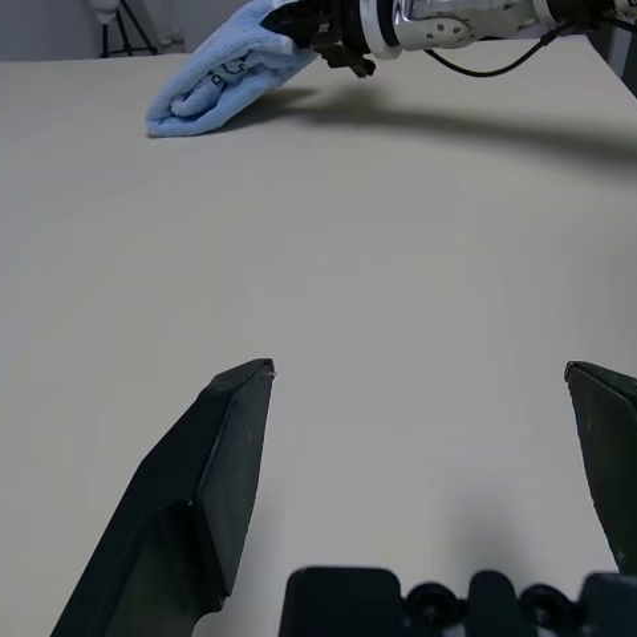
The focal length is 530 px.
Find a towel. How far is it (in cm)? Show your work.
Position in the image: (244, 60)
Edges: (152, 135), (277, 34)
Apparent size = √((277 − 152)² + (135 − 34)²) = 161 px
Actual size ≈ 14.9 cm
Depth = focal length × actual size / apparent size = 530 × 14.9 / 161 = 49.0 cm
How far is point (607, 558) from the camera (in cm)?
17.9
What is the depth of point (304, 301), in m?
0.291
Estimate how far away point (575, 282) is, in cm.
29.7
